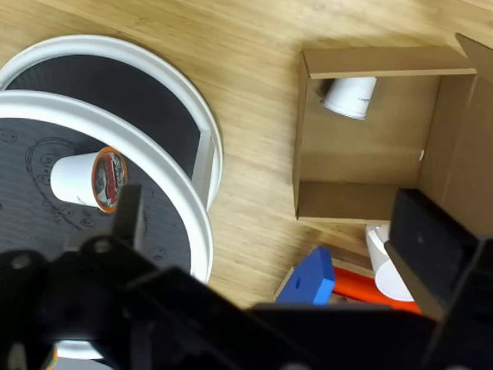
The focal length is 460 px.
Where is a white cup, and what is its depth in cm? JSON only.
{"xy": [351, 98], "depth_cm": 44.9}
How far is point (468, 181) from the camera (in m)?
0.422
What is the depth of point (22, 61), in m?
0.502
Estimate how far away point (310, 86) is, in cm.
49.4
